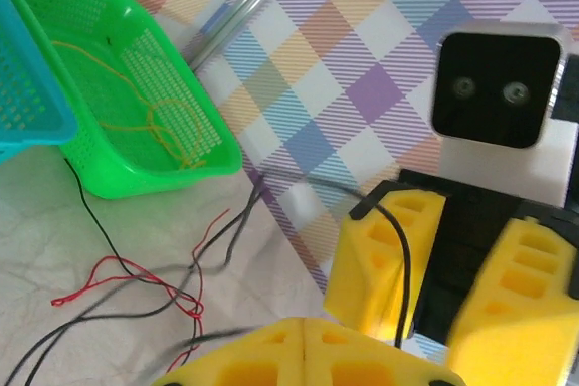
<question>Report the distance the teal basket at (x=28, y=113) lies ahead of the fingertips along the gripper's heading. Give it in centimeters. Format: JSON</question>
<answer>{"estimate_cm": 30.7}</answer>
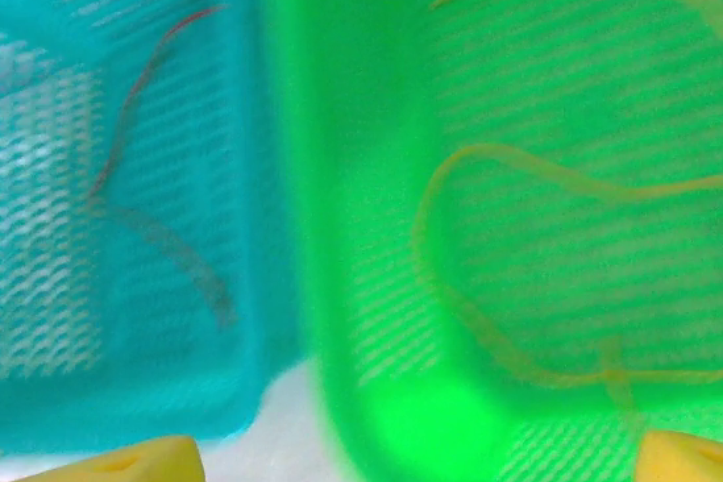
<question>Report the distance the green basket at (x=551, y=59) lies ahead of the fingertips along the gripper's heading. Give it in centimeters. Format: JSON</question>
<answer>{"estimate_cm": 24.9}</answer>
